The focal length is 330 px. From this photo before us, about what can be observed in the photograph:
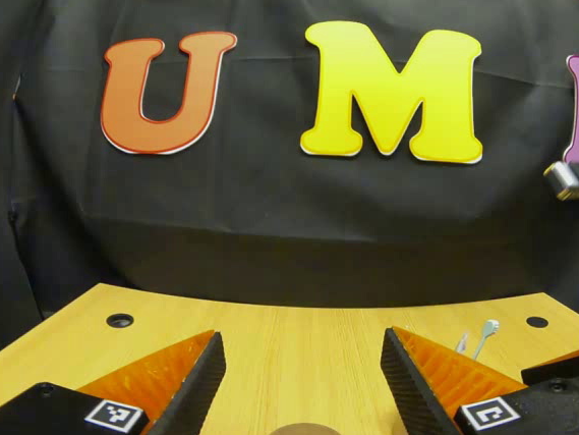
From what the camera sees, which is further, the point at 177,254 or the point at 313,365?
the point at 177,254

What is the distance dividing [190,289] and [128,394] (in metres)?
0.572

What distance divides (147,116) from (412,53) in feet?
1.752

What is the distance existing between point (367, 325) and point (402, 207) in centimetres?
25.5

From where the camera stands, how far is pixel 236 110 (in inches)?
22.38

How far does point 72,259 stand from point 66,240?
5.0 cm

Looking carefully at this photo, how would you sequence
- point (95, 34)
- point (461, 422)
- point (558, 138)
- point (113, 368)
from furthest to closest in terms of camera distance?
point (95, 34) → point (558, 138) → point (113, 368) → point (461, 422)

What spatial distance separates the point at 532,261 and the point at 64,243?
3.539ft

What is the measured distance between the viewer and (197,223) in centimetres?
60.0

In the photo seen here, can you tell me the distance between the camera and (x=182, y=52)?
55.6 cm

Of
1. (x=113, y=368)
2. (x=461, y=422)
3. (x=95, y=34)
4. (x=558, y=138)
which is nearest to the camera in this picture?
(x=461, y=422)

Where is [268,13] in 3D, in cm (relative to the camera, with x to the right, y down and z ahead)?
(-5.1, -46.0, 53.3)

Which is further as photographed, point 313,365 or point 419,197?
point 419,197

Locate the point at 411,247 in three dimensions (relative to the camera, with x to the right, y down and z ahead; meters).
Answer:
(0.232, 0.066, 0.589)

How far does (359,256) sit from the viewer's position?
1.964 feet

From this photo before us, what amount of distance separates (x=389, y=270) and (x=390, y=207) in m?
0.142

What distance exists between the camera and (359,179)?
1.875ft

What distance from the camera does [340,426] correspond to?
0.307 metres

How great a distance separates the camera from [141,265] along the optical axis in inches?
24.55

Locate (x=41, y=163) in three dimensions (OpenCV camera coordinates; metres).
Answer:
(-0.570, -0.130, 0.576)

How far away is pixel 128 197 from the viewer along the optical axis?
59.7 cm

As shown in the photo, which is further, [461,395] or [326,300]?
[326,300]

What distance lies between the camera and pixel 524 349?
0.408 m
